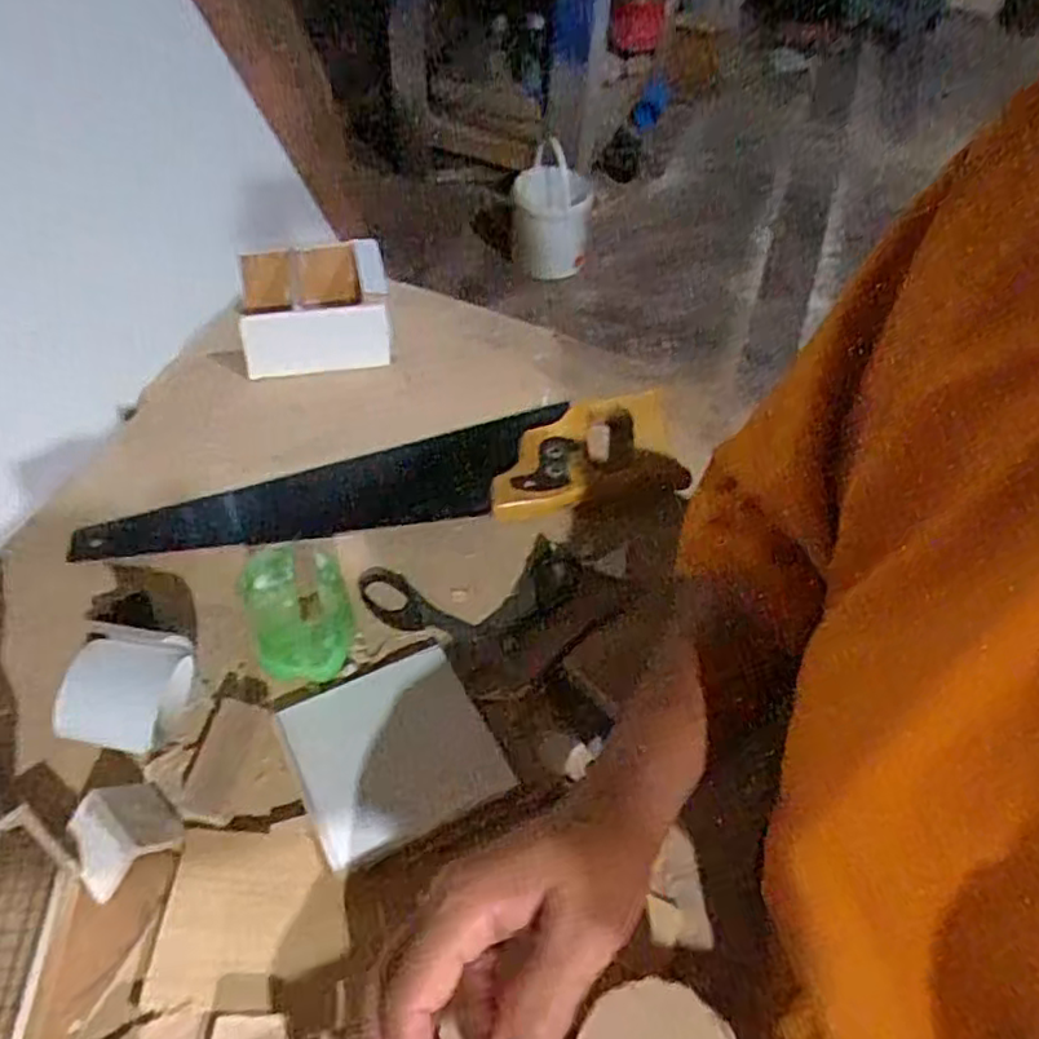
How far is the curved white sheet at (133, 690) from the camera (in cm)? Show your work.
Edges: (58, 689), (196, 689)
Real size ~ 7.6 cm
Size in the image = 196 - 58 = 138 px
Focal length ~ 810 px
Depth = focal length * real size / size in the image = 810 * 7.6 / 138 = 44.6 cm
